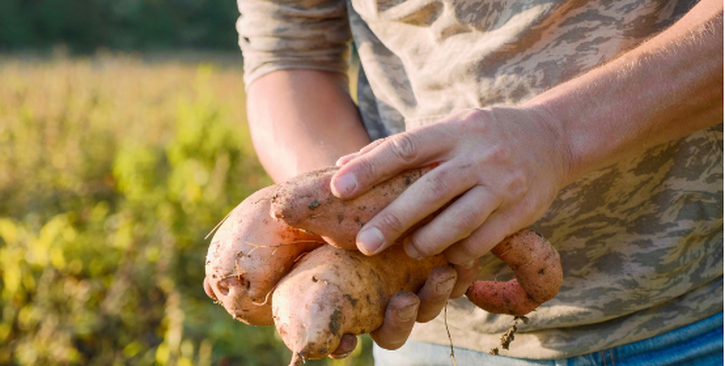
width of the sweet potato @ (331,209), in cm? Tell me briefly.
Answer:
Approximately 5.4 cm.
Range to the small sweet potato @ (253,258), in cm? Tell me briefly.
Answer:
Looks like 60.1 cm.
Please compute the straight-line distance between the small sweet potato @ (253,258) and the sweet potato @ (331,209). I need it in cm. Tell me briefly.
Answer:
7.9 cm or so.
